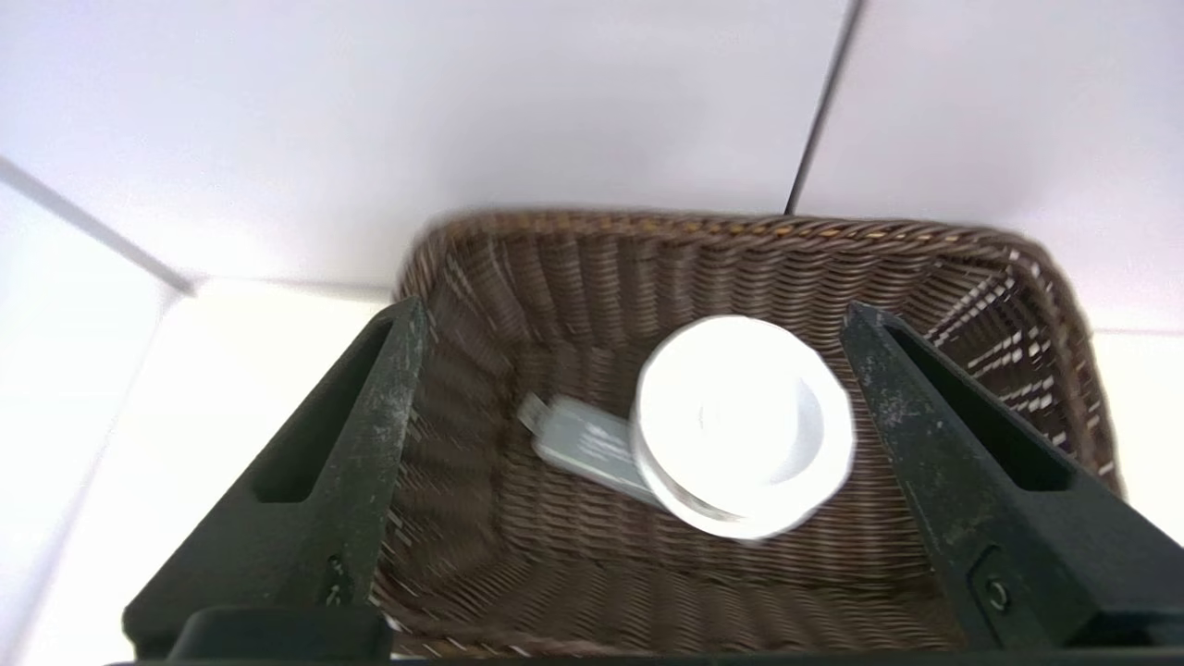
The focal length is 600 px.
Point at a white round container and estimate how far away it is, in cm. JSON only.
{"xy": [742, 408], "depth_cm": 30.1}
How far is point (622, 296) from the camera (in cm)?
32.9
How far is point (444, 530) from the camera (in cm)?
28.6
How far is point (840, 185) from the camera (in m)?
0.264
